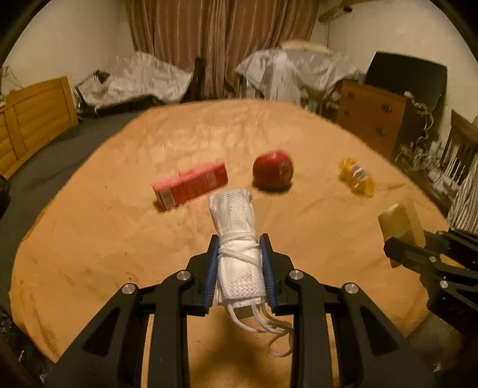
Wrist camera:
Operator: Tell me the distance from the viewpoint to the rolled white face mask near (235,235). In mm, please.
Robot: Roughly 98 mm.
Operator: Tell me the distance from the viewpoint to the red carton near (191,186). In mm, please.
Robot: Roughly 297 mm.
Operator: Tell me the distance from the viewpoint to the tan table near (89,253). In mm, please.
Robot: Roughly 203 mm.
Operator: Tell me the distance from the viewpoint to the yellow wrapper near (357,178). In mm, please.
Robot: Roughly 320 mm.
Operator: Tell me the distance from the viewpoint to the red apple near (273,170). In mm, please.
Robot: Roughly 303 mm.
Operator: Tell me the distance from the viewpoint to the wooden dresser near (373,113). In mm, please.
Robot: Roughly 1004 mm.
